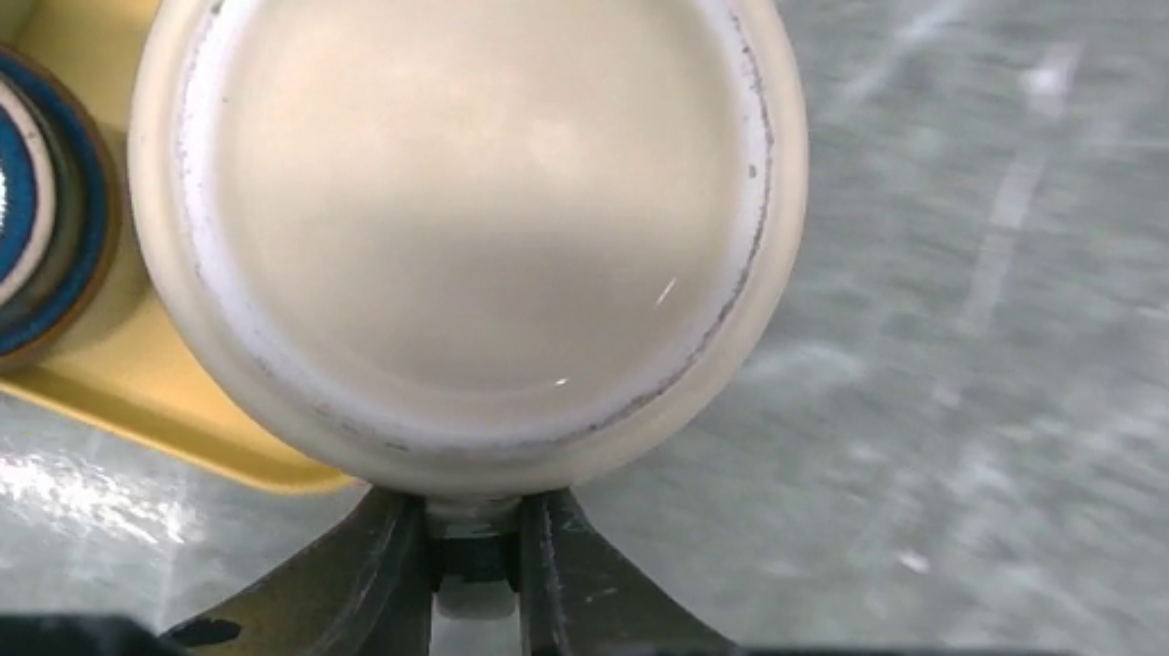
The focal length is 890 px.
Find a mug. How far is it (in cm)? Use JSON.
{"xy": [468, 121], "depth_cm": 10.0}
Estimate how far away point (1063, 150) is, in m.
0.288
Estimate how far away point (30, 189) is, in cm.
14.8
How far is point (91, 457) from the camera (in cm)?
23.4
